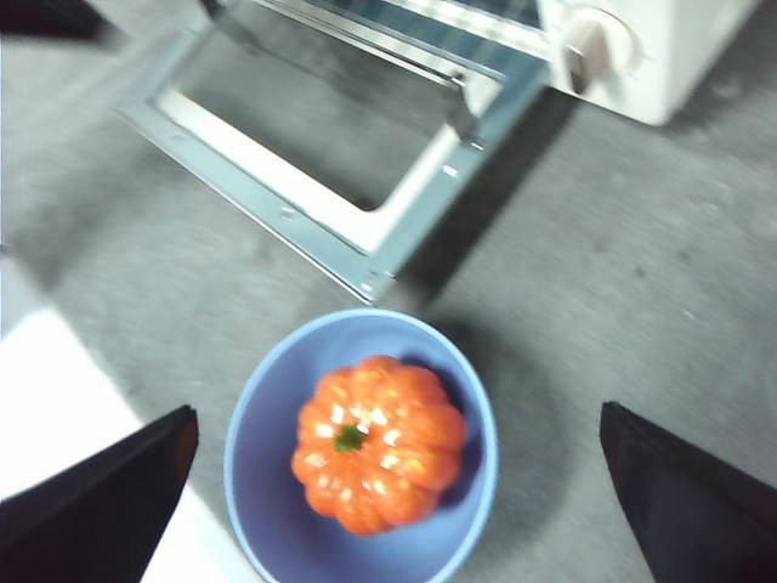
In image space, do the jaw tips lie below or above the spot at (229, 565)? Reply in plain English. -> The jaw tips appear above the spot at (229, 565) in the photo.
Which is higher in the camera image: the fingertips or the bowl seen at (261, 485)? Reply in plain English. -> In the camera image, the fingertips appear higher than the bowl seen at (261, 485).
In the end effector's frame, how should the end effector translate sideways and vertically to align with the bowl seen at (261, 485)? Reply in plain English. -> The gripper should go 7 cm left and 12 cm down.
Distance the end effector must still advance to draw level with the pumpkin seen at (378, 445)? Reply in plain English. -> Roughly 10 cm.
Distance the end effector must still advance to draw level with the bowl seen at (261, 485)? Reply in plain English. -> Roughly 12 cm.
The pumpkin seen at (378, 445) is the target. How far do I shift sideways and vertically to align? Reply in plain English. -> Shift 1 cm left and 8 cm down.
